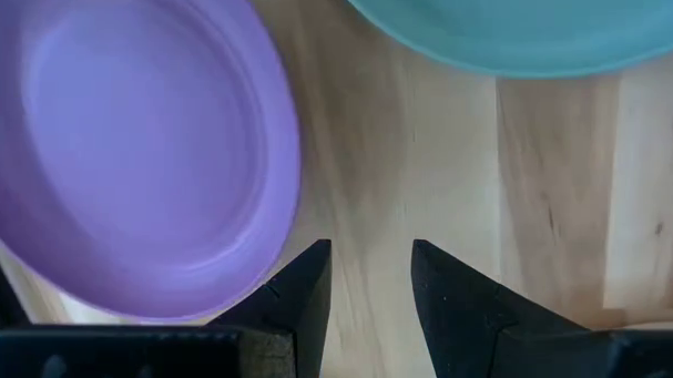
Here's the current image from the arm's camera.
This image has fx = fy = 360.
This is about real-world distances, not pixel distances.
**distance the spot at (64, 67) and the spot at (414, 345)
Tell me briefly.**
Somewhere around 23.0 centimeters.

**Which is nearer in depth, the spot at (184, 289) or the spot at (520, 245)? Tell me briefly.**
The spot at (520, 245) is nearer the lens.

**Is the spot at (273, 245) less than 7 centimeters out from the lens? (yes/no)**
No.

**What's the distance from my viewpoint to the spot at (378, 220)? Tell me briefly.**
Approximately 17.5 centimeters.

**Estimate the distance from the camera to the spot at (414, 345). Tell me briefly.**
Somewhere near 19.4 centimeters.

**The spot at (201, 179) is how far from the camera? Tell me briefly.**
Roughly 18.7 centimeters from the viewpoint.

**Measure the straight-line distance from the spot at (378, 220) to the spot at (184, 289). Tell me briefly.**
Around 11.3 centimeters.

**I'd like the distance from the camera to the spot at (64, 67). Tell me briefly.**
Its depth is about 18.0 centimeters.

